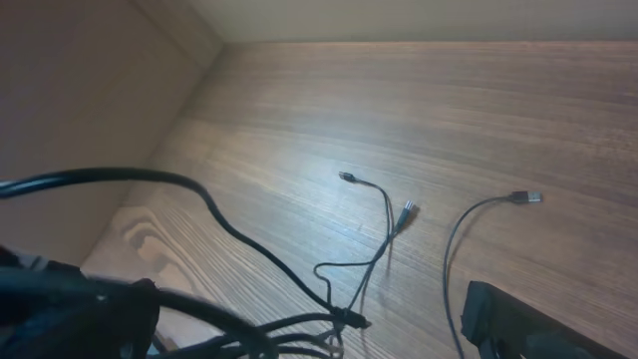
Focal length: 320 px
In camera coordinates, the small plug at (521, 197) has a depth of 42 centimeters.
From the hand's current position, the small plug at (521, 197) is to the right.
